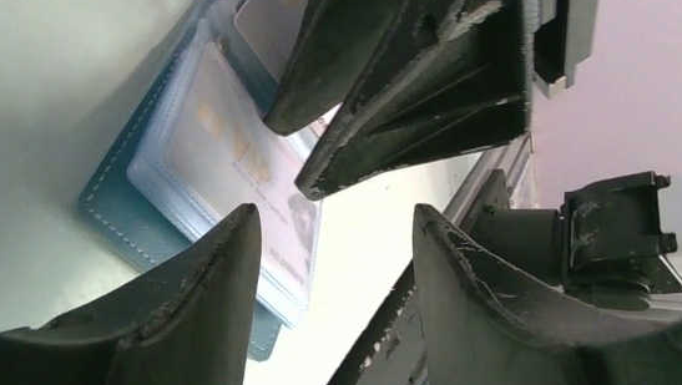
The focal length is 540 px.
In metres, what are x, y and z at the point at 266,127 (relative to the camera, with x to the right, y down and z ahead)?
(-0.028, -0.025, 0.200)

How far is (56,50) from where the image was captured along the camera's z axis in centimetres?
13.5

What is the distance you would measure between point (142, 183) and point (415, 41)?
82 mm

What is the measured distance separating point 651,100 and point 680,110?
0.03 m

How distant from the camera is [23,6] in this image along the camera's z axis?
12.7 cm

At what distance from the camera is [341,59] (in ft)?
0.63

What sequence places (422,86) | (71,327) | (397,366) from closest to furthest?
(71,327), (422,86), (397,366)

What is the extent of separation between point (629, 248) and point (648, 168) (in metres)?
0.38

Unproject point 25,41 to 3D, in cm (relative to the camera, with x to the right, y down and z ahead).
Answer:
(-7.7, -3.7, 12.8)

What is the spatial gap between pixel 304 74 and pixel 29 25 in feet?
0.29

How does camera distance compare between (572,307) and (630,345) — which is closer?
(630,345)

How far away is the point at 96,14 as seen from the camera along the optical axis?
145mm

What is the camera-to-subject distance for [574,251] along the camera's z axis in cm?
39.1

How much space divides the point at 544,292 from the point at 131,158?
0.356 ft

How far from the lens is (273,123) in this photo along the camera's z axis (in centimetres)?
20.1

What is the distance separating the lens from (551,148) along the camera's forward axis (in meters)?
0.72

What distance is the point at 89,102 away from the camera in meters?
0.14

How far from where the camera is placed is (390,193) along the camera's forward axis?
31.9 centimetres

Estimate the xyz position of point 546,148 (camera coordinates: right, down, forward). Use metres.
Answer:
(0.278, -0.060, 0.720)

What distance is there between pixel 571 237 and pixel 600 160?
1.150ft

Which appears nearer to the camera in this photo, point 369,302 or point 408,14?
point 408,14

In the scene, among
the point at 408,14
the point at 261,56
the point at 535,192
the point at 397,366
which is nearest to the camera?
the point at 408,14

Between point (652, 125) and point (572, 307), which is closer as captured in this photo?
point (572, 307)
